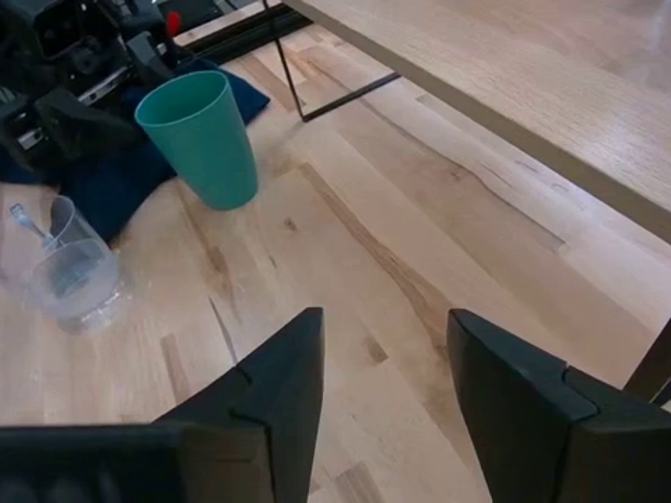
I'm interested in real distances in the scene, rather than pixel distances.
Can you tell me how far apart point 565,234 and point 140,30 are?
0.410 metres

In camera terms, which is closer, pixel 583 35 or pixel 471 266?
pixel 583 35

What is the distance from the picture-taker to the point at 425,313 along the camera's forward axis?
299 millimetres

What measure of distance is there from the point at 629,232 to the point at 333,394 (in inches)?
8.89

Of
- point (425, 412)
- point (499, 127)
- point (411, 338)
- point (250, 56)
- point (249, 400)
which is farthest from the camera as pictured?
point (250, 56)

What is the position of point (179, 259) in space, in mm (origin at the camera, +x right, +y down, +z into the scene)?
(-132, 7, 393)

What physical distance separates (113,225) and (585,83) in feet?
1.310

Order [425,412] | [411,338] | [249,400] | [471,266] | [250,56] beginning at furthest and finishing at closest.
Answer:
[250,56], [471,266], [411,338], [425,412], [249,400]

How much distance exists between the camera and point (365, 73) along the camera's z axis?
52.6 centimetres

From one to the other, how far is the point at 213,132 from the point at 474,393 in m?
0.319

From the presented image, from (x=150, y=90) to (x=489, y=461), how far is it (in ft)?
1.472

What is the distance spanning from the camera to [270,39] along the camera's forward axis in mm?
646

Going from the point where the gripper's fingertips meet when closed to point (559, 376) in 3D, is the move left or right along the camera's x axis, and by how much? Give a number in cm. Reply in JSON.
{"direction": "right", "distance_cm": 2.1}

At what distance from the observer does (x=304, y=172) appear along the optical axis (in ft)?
1.409

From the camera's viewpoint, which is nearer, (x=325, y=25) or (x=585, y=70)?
(x=585, y=70)

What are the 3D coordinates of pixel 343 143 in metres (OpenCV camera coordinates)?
(0.008, -0.106, 0.445)

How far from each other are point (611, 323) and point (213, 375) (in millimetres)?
254

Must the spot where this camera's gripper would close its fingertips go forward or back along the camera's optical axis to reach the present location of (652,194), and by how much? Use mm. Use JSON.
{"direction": "forward", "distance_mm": 25}

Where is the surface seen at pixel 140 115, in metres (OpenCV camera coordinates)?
(-0.153, -0.107, 0.361)

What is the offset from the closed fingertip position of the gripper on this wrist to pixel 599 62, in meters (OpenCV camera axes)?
(0.096, -0.098, 0.077)

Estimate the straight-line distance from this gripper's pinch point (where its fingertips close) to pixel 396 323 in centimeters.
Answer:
19.5

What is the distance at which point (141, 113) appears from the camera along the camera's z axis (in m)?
0.364

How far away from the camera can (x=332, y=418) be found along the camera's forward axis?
0.271 meters

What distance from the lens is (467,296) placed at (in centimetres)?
30.0

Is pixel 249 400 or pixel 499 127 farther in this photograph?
pixel 499 127

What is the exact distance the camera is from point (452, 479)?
0.235m

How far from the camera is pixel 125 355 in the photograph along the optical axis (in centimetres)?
33.8
